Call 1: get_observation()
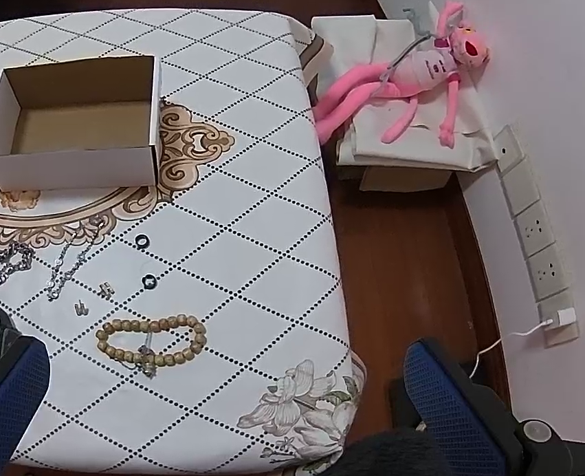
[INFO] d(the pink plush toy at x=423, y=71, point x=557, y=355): 63.5 cm
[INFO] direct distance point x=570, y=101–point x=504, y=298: 42.7 cm
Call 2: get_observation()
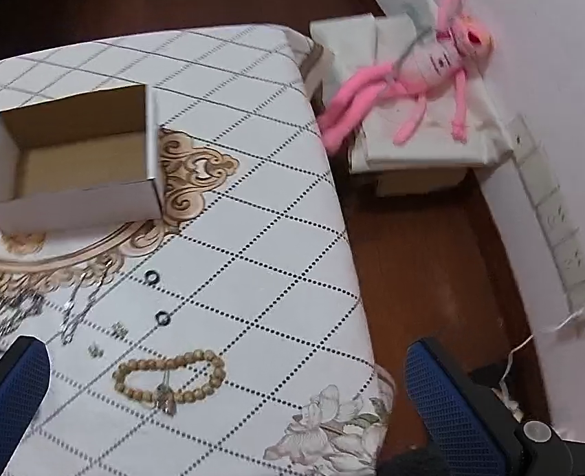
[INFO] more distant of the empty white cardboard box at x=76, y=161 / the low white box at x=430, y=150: The low white box
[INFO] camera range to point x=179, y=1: 121.6 cm
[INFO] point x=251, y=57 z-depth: 51.2 cm
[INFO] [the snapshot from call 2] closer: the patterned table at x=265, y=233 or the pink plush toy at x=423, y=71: The patterned table
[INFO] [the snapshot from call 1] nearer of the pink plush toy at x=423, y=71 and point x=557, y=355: Point x=557, y=355
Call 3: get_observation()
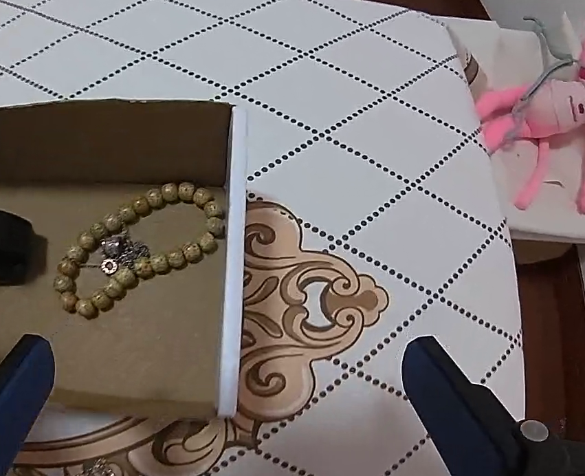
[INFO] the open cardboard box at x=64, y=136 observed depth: 16.9 cm
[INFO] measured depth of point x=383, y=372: 20.7 cm
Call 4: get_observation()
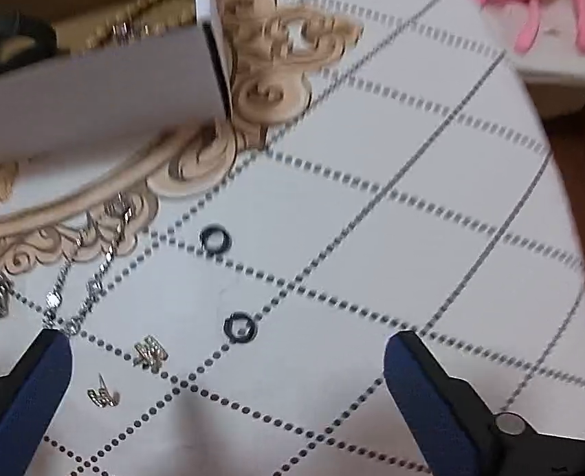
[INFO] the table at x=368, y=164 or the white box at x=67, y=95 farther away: The table
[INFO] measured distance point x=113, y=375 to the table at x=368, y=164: 15.5 cm
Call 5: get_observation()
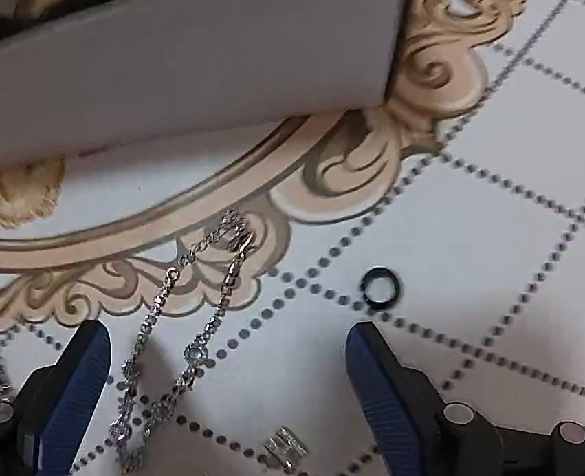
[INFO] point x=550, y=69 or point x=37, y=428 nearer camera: Point x=37, y=428
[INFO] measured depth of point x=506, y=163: 13.6 cm
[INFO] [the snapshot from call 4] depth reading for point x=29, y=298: 18.0 cm
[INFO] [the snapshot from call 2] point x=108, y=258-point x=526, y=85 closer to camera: Point x=108, y=258
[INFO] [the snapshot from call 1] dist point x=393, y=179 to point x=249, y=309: 59.7 cm
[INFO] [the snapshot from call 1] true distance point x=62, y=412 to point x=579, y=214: 79.1 cm
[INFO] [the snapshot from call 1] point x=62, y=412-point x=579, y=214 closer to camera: Point x=62, y=412
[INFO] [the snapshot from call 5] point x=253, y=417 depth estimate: 12.5 cm
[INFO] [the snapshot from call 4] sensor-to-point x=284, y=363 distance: 17.4 cm
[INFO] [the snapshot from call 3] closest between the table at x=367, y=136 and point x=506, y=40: The table at x=367, y=136
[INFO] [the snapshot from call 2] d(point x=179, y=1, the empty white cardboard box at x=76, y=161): 107.3 cm
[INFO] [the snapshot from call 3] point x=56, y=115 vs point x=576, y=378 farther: Point x=576, y=378
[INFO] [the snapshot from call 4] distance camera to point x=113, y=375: 17.1 cm
